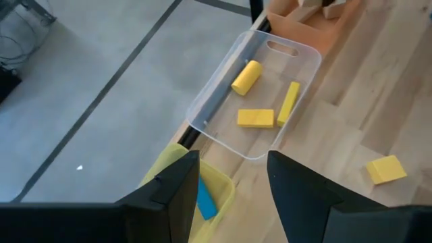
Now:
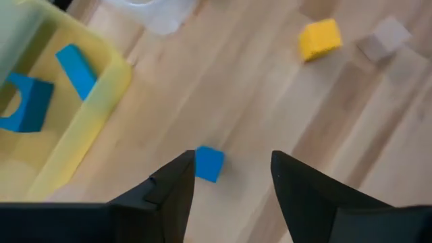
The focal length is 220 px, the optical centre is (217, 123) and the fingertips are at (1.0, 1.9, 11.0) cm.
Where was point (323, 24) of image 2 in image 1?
[386, 159]
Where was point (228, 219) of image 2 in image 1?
out of view
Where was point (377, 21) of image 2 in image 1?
out of view
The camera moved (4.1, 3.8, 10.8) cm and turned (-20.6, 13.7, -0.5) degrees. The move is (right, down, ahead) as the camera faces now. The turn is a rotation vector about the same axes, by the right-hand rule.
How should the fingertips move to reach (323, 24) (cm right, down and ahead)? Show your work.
Same point in image 1: (386, 159)
Lens distortion: small
With the camera's turn undone = (386, 159) rotated by (20.6, -13.7, 0.5) degrees = (315, 80)
Parallax in y = 80 - 24 = 56 px
Pixels from centre = 80 - 123 = -43 px
Depth = (focal length * move down - pixels from centre * move ahead) / parallax = (220 * 3.8 - (-43) * 10.8) / 56 = (836 - (-464.4)) / 56 = 1300.4 / 56 = 23.2 cm
Right of the camera ~ 11.4 cm
Down from the camera ~ -10.6 cm
Offset = (right, down, depth) - fingertips = (11.4, -10.6, 23.2) - (1.0, 1.9, 11.0) = (10.4, -12.5, 12.2) cm
Between the fingers? no
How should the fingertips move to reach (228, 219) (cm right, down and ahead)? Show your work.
Same point in image 1: out of view, so can't triangulate
Depth ~ 25.0 cm
Right of the camera = (x - centre x) * depth / focal length = (228 - 217) * 25.0 / 220 = 1.2 cm
Down from the camera = (y - centre y) * depth / focal length = (219 - 123) * 25.0 / 220 = 10.9 cm
Offset = (right, down, depth) - fingertips = (1.2, 10.9, 25.0) - (1.0, 1.9, 11.0) = (0.2, 9.0, 14.0) cm
Between the fingers? no
